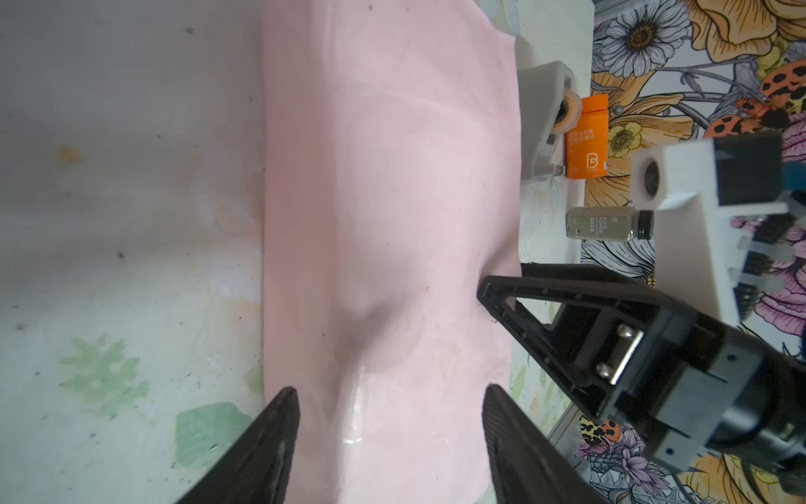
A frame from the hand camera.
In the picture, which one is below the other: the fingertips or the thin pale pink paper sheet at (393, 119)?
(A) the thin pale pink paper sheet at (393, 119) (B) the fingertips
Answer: (B)
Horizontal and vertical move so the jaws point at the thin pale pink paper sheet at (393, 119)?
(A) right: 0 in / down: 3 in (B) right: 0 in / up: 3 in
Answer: (B)
